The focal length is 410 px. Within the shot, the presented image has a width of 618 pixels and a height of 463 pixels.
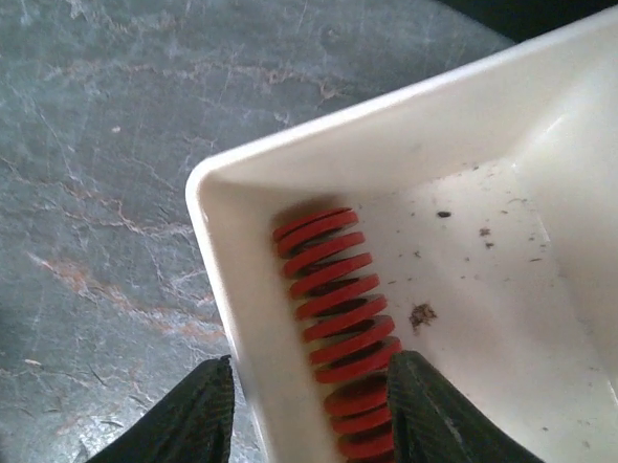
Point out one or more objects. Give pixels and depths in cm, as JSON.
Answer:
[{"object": "white bin", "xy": [383, 144], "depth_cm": 10.6}, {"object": "large spring", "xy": [336, 302], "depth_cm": 12.6}]

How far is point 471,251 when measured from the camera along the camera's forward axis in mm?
149

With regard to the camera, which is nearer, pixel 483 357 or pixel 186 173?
pixel 483 357

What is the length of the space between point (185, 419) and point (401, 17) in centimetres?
16.4

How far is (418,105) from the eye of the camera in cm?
9.2

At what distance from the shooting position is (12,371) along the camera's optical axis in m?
0.163

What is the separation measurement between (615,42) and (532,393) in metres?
0.109

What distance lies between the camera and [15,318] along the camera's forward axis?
166mm

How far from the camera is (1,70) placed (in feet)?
0.597

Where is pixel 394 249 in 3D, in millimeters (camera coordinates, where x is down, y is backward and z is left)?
(7, -153, -32)

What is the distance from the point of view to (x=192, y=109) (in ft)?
0.555

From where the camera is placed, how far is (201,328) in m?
0.158

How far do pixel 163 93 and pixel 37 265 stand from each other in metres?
0.091

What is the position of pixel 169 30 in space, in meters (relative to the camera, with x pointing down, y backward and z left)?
(-0.087, -0.175, 0.061)

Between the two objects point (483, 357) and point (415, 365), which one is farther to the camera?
point (483, 357)

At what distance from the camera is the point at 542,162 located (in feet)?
0.460

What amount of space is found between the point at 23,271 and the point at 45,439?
0.227 feet

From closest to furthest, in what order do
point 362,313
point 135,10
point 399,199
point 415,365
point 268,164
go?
1. point 415,365
2. point 268,164
3. point 362,313
4. point 399,199
5. point 135,10
